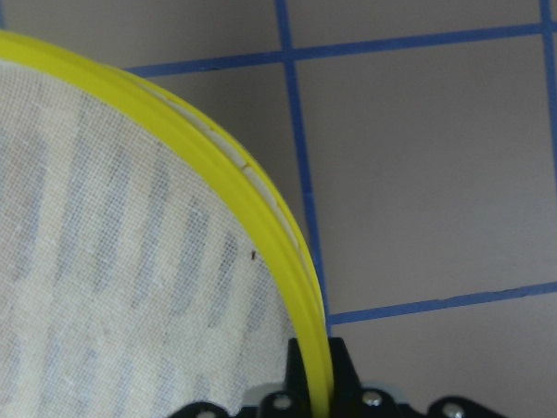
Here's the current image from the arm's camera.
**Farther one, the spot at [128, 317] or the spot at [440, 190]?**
The spot at [440, 190], it's more distant.

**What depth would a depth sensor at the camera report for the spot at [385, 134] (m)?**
Roughly 0.382 meters from the viewpoint.

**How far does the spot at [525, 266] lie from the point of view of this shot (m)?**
It's about 0.397 meters away.

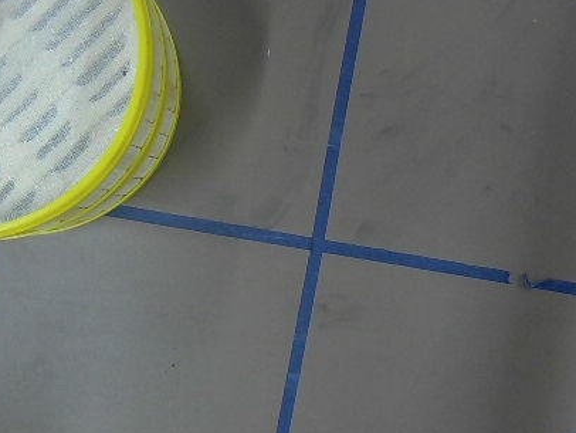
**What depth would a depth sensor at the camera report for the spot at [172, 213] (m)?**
Roughly 0.500 meters from the viewpoint.

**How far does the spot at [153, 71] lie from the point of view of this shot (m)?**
It's about 0.384 meters away.

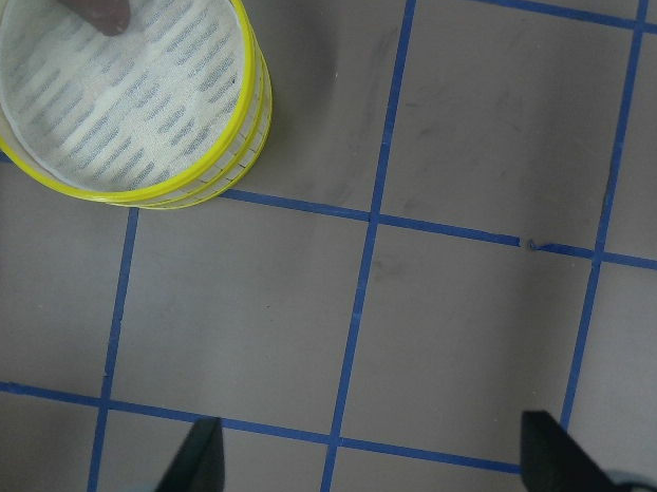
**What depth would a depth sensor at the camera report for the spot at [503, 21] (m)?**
Roughly 0.489 meters from the viewpoint.

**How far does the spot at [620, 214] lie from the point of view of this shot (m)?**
It's about 0.500 meters away.

